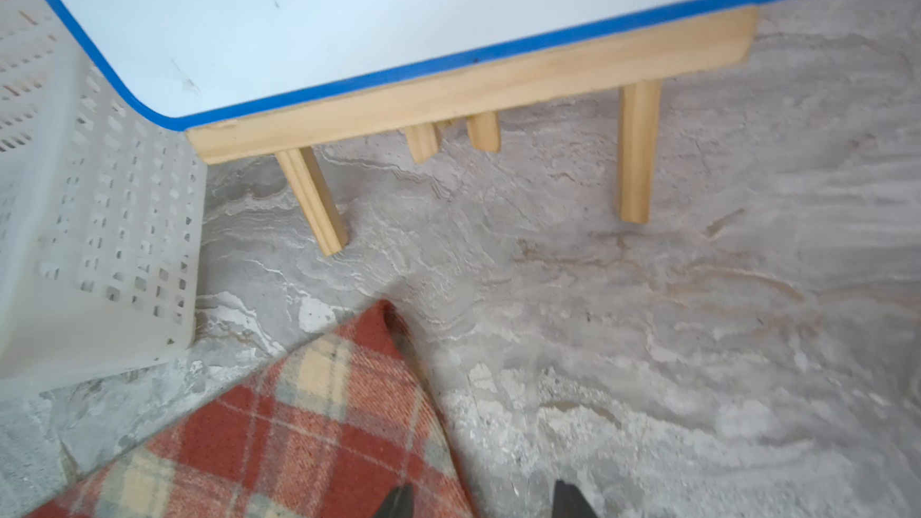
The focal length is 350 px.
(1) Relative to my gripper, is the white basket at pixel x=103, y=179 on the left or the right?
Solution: left
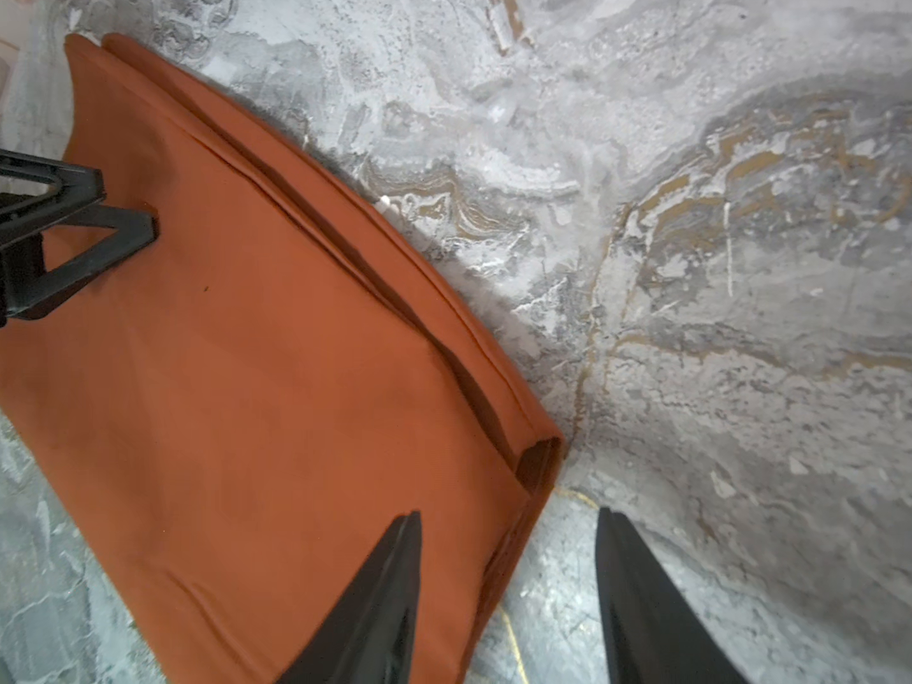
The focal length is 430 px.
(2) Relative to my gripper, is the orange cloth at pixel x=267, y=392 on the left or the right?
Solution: left
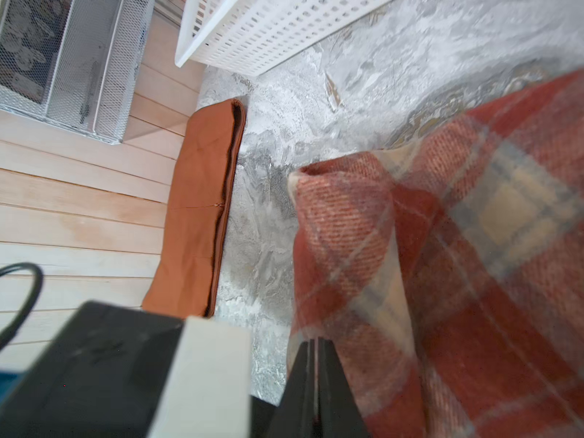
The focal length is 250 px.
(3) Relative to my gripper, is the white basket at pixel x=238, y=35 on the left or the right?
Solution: left
